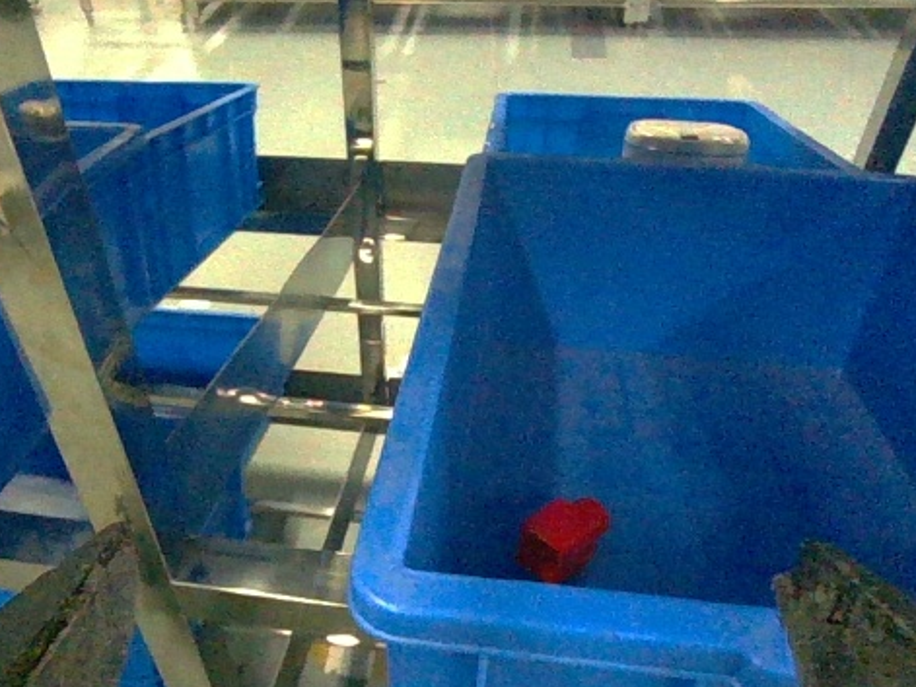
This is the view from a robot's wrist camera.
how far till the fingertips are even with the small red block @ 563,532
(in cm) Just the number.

27.4

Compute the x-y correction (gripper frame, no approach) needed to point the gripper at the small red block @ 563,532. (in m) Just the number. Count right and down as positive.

[0.090, 0.238]

